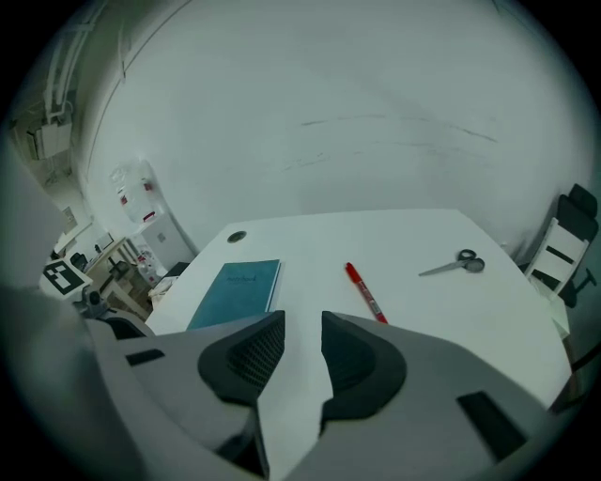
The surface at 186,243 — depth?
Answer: 41.2 inches
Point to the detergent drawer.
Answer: not found
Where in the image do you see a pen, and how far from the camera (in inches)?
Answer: 364,291, 8.4 inches
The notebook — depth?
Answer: 9.8 inches
